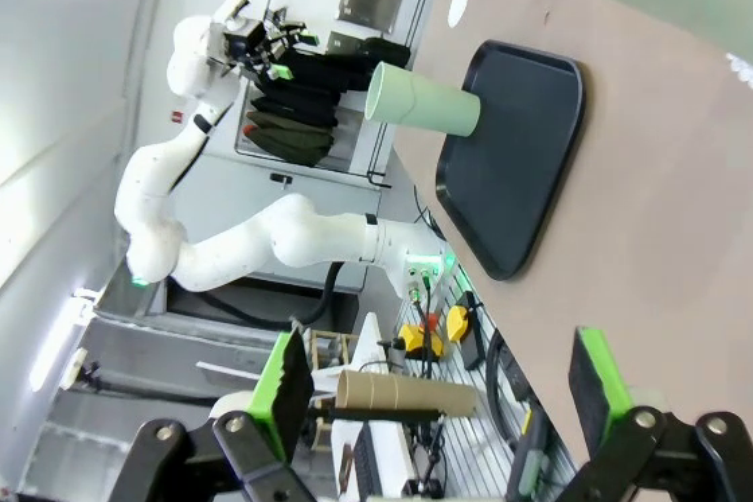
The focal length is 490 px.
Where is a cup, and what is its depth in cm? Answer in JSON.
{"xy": [402, 96], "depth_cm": 66.1}
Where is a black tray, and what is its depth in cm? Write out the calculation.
Location: (500, 172)
Endpoints: (474, 254), (540, 53)
Apparent span = √((540 − 474)² + (254 − 53)²) = 212 px
Actual span ≈ 26.5 cm
Depth = focal length × actual span / apparent span = 490 × 26.5 / 212 = 61.2 cm
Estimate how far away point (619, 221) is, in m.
0.40
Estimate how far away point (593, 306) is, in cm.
40.9
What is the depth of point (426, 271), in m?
1.07
